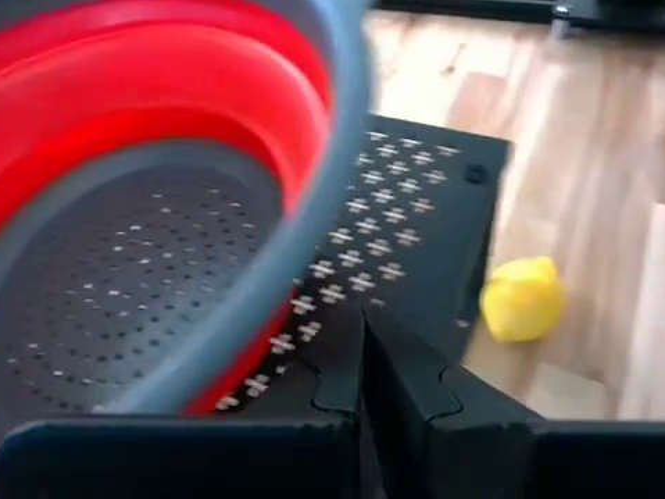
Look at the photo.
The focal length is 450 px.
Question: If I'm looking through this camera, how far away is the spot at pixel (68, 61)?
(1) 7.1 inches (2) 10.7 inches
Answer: (1) 7.1 inches

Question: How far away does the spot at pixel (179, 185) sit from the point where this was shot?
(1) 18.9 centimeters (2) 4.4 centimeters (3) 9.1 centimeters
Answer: (1) 18.9 centimeters

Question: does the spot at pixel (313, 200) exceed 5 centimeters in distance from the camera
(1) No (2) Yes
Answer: (2) Yes

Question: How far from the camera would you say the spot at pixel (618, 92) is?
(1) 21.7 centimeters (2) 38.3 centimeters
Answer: (2) 38.3 centimeters

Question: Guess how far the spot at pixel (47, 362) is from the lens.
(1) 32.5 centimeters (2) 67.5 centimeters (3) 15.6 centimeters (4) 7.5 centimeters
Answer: (3) 15.6 centimeters

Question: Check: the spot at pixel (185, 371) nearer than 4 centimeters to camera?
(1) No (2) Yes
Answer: (1) No

